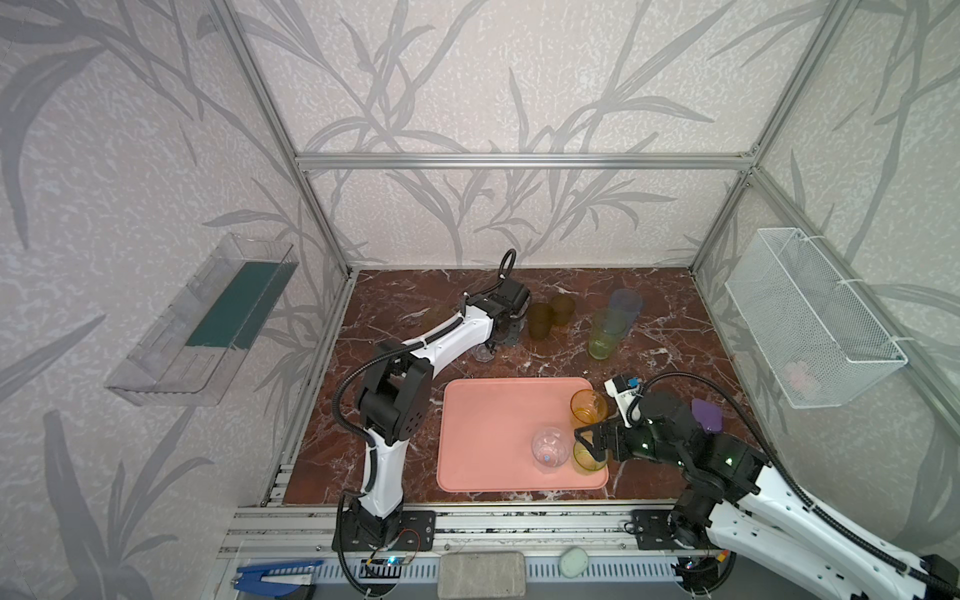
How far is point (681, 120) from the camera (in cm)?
91.6
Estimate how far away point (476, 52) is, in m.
0.797
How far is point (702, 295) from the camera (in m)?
1.222
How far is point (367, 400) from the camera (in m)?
0.536
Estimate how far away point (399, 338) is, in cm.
106.3
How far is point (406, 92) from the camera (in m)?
0.858
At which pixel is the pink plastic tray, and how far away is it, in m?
(484, 444), 0.856 m
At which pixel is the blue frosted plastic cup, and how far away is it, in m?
(625, 306), 1.007 m
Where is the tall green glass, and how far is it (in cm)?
(606, 329), 94.0 cm
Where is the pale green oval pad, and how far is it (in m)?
(574, 562), 0.698 m
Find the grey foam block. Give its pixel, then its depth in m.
(462, 575), 0.679 m
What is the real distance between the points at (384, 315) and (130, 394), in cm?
62.1
